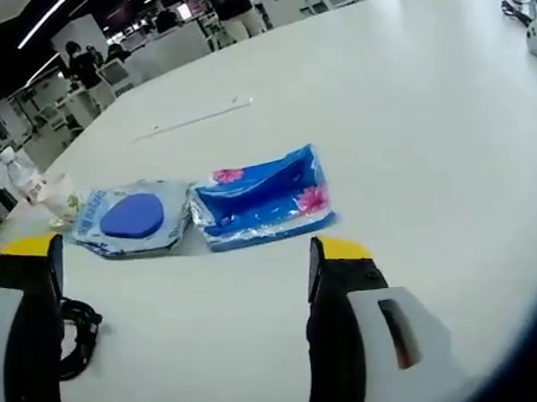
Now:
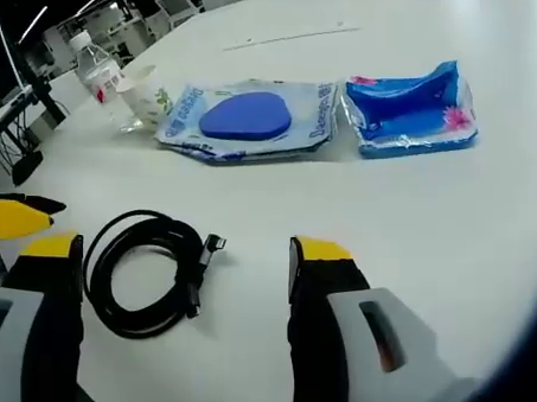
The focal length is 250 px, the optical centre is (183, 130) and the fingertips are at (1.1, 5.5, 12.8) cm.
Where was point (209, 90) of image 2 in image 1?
[110, 191]
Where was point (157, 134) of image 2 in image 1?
[73, 232]
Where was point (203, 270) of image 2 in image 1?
[94, 336]
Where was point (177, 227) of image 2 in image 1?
[78, 305]
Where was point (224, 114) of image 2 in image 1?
[117, 215]
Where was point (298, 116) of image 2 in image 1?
[168, 215]
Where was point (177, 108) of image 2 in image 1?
[84, 210]
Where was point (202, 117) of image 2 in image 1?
[103, 217]
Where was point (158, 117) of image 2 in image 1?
[73, 218]
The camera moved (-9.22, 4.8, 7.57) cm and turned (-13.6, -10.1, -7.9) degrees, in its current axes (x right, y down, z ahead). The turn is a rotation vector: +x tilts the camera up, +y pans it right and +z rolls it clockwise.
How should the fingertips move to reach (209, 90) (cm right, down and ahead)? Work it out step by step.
Same point in image 1: (110, 191)
Lens distortion: too large to triangulate
Estimated depth ≈ 35.3 cm
Right of the camera = (x − centre x) × depth / focal length = (209 − 183) × 35.3 / 250 = 3.7 cm
Down from the camera = (y − centre y) × depth / focal length = (90 − 130) × 35.3 / 250 = -5.6 cm
Offset = (right, down, depth) − fingertips = (3.7, -5.6, 35.3) − (1.1, 5.5, 12.8) = (2.6, -11.1, 22.5) cm
Between the fingers? no
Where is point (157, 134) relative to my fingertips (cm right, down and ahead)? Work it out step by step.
Same point in image 1: (73, 232)
Lens distortion: too large to triangulate
Estimated depth ≈ 32.1 cm
Right of the camera = (x − centre x) × depth / focal length = (157 − 183) × 32.1 / 250 = -3.3 cm
Down from the camera = (y − centre y) × depth / focal length = (134 − 130) × 32.1 / 250 = 0.5 cm
Offset = (right, down, depth) − fingertips = (-3.3, 0.5, 32.1) − (1.1, 5.5, 12.8) = (-4.4, -5.0, 19.3) cm
Between the fingers? no
